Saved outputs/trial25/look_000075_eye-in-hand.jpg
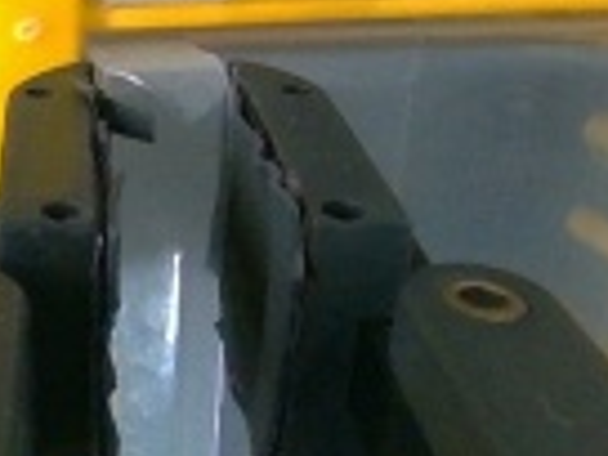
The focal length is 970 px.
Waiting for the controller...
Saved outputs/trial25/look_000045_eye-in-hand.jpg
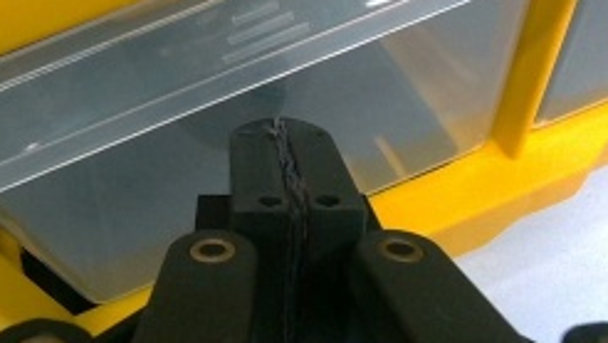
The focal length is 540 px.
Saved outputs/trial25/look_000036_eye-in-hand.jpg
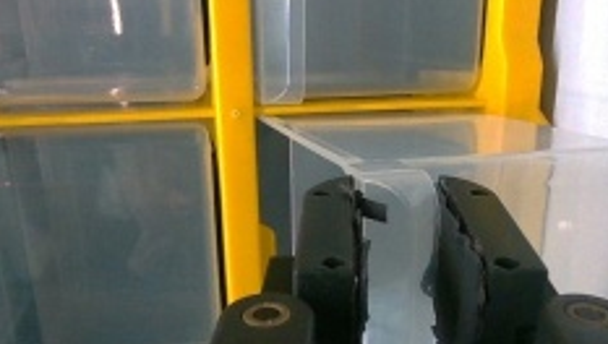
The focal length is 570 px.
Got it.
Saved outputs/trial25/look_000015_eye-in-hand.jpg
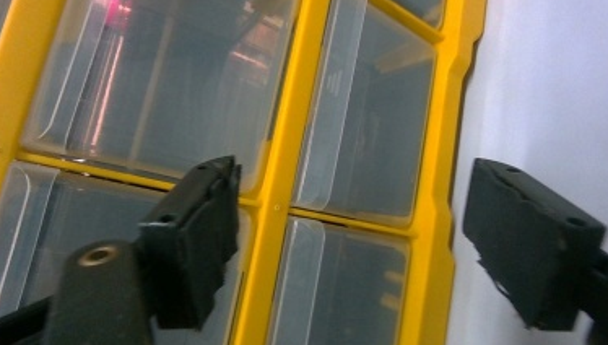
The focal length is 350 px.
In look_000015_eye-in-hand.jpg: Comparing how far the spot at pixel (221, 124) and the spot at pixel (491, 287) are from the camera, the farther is the spot at pixel (491, 287).
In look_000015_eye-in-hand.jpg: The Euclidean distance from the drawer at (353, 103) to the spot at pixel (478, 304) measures 124 millimetres.
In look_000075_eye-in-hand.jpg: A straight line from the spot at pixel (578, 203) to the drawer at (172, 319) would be 72 millimetres long.
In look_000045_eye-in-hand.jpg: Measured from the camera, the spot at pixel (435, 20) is 101 millimetres away.
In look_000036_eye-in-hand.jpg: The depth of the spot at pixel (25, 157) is 172 millimetres.
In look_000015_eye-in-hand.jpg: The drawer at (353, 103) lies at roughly 177 millimetres from the camera.
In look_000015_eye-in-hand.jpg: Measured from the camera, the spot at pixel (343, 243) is 174 millimetres away.
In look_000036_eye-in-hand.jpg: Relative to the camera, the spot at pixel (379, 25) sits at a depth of 188 millimetres.
